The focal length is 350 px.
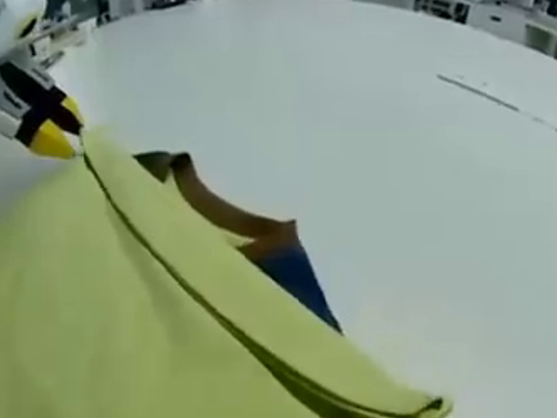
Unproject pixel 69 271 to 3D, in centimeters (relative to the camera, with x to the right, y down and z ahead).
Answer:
(-14.1, 3.2, 20.4)

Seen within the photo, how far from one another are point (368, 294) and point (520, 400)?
94 mm

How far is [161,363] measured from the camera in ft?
0.495

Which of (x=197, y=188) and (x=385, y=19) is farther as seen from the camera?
(x=385, y=19)

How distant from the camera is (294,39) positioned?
60.0 cm

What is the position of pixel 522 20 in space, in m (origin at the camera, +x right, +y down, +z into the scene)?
(1.356, -1.257, 1.591)

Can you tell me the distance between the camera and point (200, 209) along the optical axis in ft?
0.773

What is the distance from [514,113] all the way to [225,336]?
1.331 feet

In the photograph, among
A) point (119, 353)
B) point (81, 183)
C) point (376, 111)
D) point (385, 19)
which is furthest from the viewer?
point (385, 19)

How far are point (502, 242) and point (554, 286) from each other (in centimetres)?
4.5

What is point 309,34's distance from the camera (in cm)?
63.0

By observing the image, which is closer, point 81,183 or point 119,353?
point 119,353

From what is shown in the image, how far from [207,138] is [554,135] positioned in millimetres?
377

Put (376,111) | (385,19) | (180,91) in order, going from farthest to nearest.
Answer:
(385,19) → (180,91) → (376,111)

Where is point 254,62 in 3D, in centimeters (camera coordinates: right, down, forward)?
(-4.5, -21.3, 49.2)

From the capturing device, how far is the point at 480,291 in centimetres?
16.6

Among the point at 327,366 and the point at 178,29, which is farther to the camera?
the point at 178,29

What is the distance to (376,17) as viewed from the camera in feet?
2.667

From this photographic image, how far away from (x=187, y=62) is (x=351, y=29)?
0.345 metres

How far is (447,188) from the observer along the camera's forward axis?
237 mm

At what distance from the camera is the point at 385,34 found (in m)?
0.637

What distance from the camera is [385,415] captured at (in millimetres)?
106

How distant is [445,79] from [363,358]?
42.8cm
